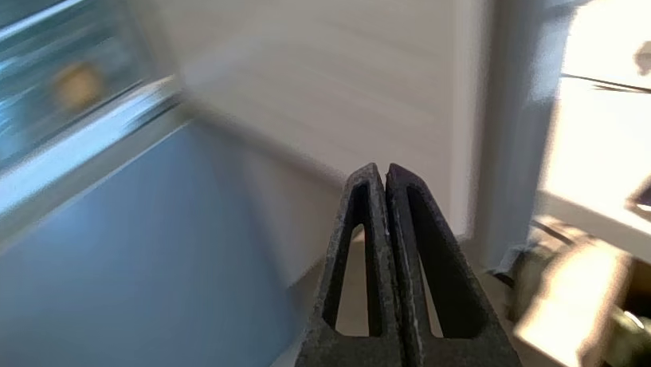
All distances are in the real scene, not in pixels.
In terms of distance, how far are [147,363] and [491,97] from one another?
0.855 meters

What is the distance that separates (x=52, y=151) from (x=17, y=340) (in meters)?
0.285

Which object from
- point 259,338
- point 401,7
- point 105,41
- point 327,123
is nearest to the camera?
point 401,7

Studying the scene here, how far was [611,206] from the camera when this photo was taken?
0.544 m

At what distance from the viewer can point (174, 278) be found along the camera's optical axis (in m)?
0.973

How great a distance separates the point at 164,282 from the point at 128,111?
31.6cm

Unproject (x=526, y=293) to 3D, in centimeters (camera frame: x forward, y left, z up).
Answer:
(142.8, -55.7, -30.8)

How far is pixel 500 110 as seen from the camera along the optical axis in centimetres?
42.9

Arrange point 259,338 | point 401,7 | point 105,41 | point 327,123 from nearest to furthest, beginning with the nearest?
1. point 401,7
2. point 327,123
3. point 105,41
4. point 259,338

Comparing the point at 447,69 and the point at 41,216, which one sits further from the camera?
the point at 41,216

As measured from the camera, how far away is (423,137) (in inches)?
19.24

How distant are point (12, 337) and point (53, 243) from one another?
152 mm

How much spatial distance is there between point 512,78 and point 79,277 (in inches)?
28.02

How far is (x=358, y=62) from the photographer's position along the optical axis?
0.482m

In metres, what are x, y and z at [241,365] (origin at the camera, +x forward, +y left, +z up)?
(1.242, 0.206, -0.438)

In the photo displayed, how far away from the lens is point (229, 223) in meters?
1.037

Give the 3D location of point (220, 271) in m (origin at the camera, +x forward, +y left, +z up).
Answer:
(1.065, 0.218, -0.180)

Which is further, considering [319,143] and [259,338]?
[259,338]

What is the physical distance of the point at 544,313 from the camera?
4.545ft

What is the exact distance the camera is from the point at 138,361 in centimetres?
97.5

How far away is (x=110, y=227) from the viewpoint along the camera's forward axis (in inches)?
32.69

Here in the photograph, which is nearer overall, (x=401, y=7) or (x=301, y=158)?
(x=401, y=7)

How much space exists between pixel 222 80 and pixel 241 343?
75.0 cm
